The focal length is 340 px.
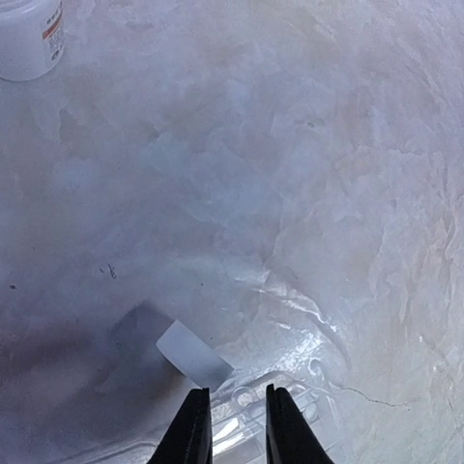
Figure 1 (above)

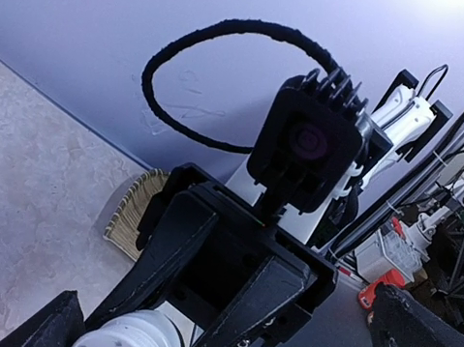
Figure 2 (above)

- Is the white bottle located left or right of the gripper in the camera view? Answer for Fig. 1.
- left
